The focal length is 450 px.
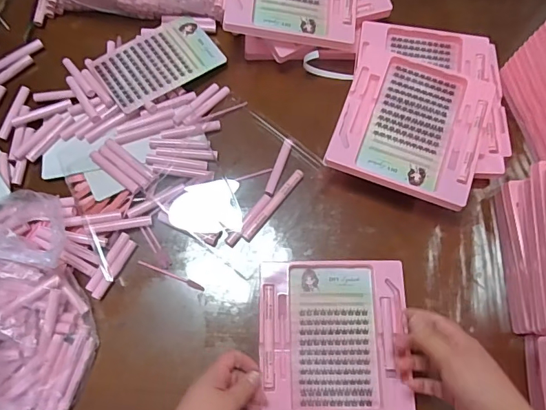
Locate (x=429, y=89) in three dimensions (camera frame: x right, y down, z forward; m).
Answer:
(0.226, -0.165, 0.643)

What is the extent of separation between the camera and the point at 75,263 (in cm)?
58.5

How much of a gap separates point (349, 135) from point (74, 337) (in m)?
0.44

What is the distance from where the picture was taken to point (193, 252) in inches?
23.87

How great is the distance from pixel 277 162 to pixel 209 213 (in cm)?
12.1

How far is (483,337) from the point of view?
66.1 centimetres

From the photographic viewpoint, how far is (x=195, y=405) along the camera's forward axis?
46.2 centimetres

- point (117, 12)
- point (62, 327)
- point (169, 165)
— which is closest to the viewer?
point (62, 327)

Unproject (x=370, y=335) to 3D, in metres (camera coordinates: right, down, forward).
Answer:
(0.126, 0.170, 0.580)

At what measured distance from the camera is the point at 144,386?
0.57 metres

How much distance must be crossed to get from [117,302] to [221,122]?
0.29m

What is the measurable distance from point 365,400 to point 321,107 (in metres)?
0.41

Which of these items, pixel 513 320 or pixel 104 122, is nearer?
pixel 513 320

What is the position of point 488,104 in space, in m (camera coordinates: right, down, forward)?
(0.296, -0.138, 0.614)

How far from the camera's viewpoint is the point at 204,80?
68.9 cm

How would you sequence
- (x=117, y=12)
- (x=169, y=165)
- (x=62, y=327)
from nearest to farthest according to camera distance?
1. (x=62, y=327)
2. (x=169, y=165)
3. (x=117, y=12)

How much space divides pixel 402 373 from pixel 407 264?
0.14 metres

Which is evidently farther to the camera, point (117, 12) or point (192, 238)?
point (117, 12)

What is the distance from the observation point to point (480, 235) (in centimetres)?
68.0

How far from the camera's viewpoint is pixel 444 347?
0.44 meters

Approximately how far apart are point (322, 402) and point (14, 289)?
39.7 centimetres

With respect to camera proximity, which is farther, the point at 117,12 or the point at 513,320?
the point at 117,12

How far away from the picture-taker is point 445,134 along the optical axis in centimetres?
61.8
